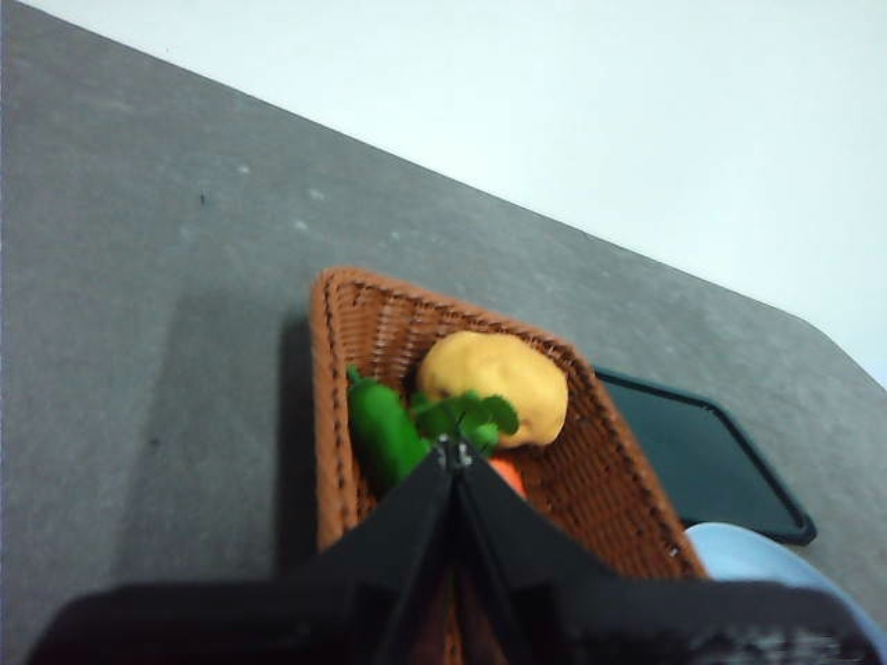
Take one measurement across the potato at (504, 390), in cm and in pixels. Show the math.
Actual size ≈ 9.0 cm
Edge pixels: (435, 343), (561, 429)
Size in pixels = √((561 − 435)² + (429 − 343)²) = 153 px
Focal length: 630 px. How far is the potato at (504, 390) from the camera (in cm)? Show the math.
Distance = focal length × actual size / size in pixels = 630 × 9.0 / 153 = 37.1 cm
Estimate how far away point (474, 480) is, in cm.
10.9
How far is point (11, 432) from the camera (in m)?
0.257
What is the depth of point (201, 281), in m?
0.396
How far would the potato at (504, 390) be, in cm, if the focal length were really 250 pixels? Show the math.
Distance = focal length × actual size / size in pixels = 250 × 9.0 / 153 = 14.7 cm
